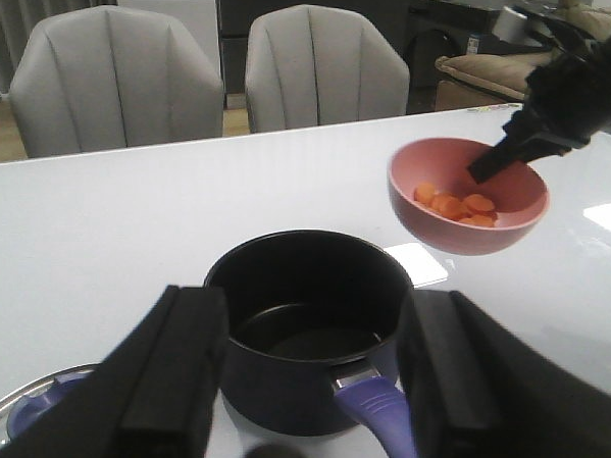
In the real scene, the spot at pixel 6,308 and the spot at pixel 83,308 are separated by 7.5 cm, point to point.
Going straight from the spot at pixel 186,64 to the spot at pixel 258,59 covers 18.2 cm.
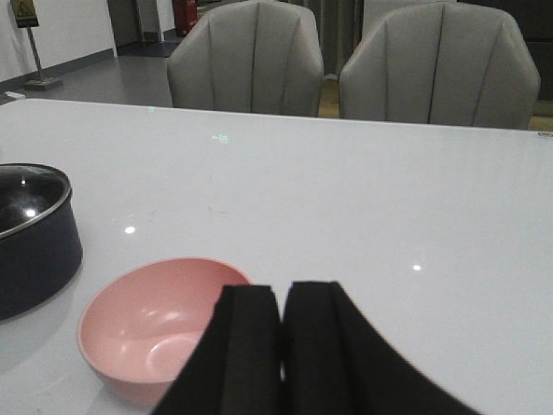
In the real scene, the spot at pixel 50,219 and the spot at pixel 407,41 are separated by 108.1 cm, point to point.
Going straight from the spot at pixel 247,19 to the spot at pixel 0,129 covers 77.6 cm.
